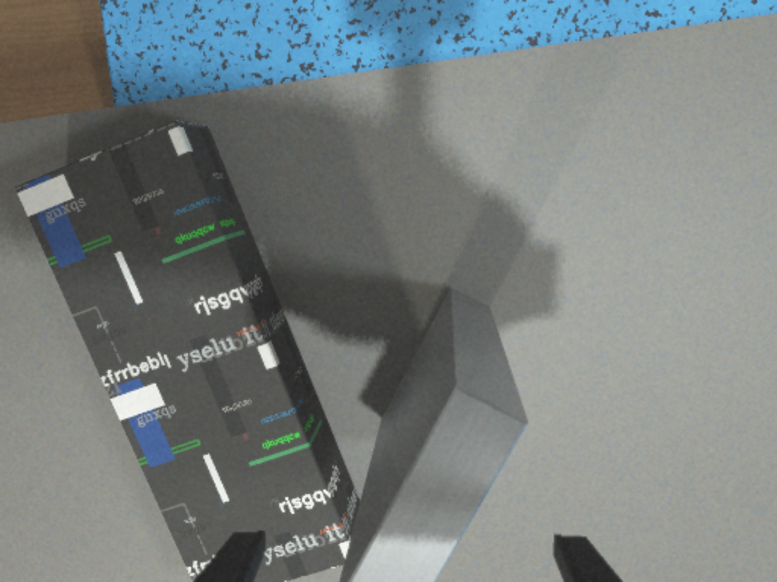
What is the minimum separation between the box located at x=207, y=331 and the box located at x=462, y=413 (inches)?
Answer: Approximately 1.1 inches
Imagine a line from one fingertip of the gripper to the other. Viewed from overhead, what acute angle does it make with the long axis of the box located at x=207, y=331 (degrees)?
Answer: Approximately 70 degrees
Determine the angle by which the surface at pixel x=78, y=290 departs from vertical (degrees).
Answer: Approximately 90 degrees
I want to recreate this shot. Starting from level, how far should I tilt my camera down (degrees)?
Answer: Approximately 79 degrees
